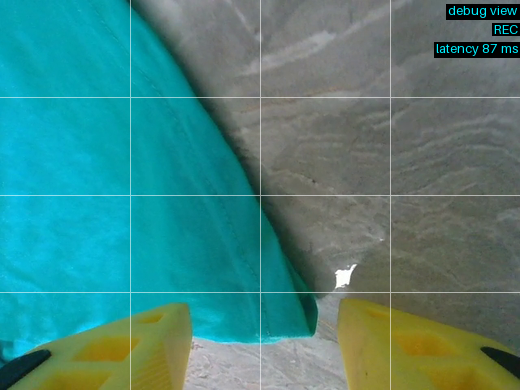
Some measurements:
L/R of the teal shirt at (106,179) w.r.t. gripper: Left.
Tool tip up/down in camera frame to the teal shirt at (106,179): Up.
